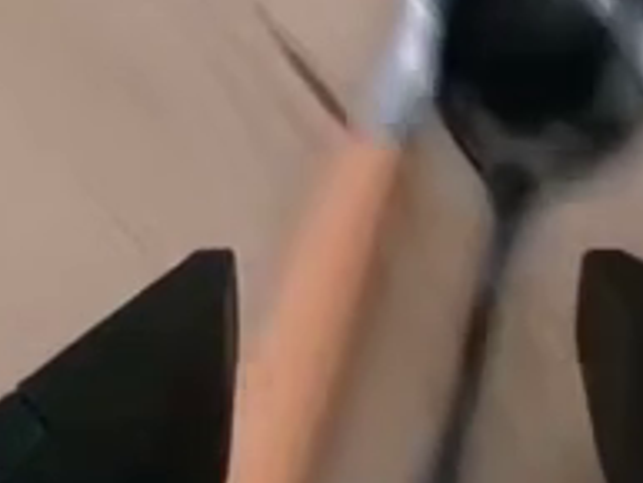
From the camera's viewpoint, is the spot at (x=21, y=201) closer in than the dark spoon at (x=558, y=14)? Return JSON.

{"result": false}

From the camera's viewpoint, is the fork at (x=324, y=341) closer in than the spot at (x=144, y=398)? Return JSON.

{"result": false}

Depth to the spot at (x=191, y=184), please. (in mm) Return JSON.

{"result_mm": 198}

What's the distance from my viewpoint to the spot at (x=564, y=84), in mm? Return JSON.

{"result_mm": 173}

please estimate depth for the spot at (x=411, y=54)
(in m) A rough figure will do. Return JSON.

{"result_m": 0.19}

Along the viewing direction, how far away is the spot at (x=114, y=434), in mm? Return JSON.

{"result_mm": 68}

